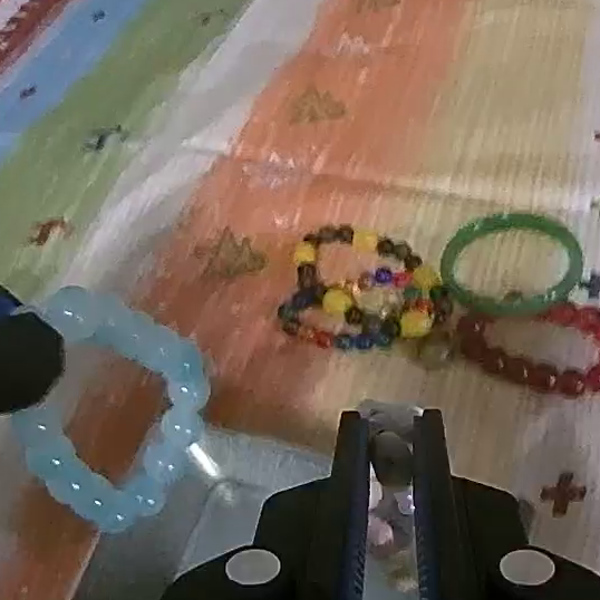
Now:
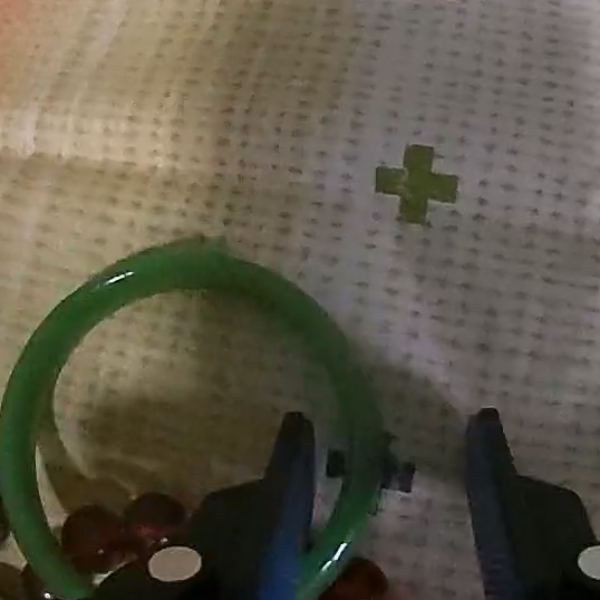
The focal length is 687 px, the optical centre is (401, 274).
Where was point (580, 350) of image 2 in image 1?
out of view
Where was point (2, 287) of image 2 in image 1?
[443, 233]
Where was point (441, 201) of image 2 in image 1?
out of view
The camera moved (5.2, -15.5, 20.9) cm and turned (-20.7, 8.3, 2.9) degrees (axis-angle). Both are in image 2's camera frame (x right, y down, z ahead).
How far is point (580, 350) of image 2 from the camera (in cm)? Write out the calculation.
In image 1: out of view, so can't triangulate
Estimated depth ≈ 12.4 cm
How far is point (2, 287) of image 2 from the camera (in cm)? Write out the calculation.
In image 1: (443, 233)
Lens distortion: too large to triangulate
Estimated depth ≈ 12.8 cm
